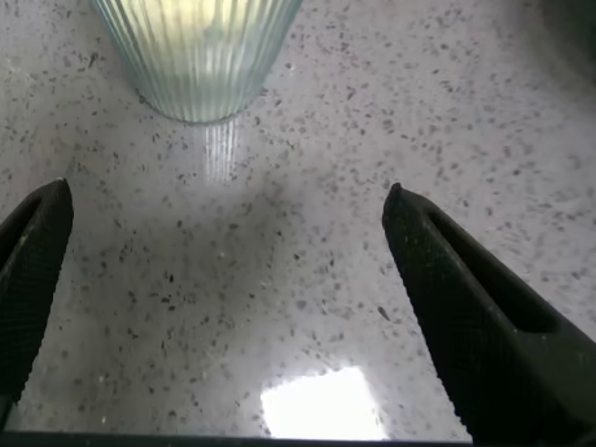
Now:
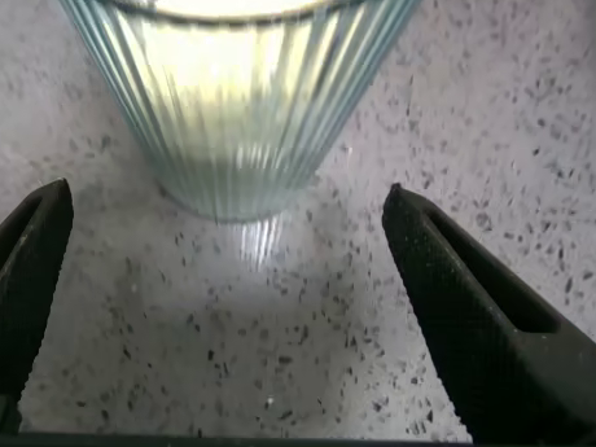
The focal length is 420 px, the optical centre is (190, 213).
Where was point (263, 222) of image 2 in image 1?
[222, 124]
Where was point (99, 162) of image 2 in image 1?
[88, 75]
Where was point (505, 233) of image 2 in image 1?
[402, 135]
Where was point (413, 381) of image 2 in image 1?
[323, 239]
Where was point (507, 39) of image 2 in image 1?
out of view
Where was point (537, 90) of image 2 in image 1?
[446, 18]
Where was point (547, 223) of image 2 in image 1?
[433, 127]
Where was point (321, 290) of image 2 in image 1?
[263, 177]
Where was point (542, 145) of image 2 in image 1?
[441, 66]
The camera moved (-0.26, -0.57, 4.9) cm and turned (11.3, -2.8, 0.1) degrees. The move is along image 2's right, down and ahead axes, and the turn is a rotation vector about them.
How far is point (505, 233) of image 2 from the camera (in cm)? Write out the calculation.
Same point in image 1: (402, 135)
Lens distortion: small
Without the rotation = (402, 135) rotated by (-11.3, 2.8, -0.1) degrees = (424, 217)
Disparity in x = 424 - 505 = -81 px
Pixels from centre = 424 - 190 = 234 px
Depth = (focal length * move right - pixels from centre * move ahead) / disparity = (420 * (-0.26) - 234 * 4.9) / (-81) = (-109.2 - 1146.6) / (-81) = -1255.8 / (-81) = 15.5 cm
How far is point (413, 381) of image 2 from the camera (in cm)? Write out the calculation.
Same point in image 1: (323, 239)
Lens distortion: small
Without the rotation = (323, 239) rotated by (-11.3, 2.8, -0.1) degrees = (351, 325)
Disparity in x = 351 - 413 = -62 px
Pixels from centre = 351 - 190 = 161 px
Depth = (focal length * move right - pixels from centre * move ahead) / disparity = (420 * (-0.26) - 161 * 4.9) / (-62) = (-109.2 - 788.9) / (-62) = -898.1 / (-62) = 14.5 cm
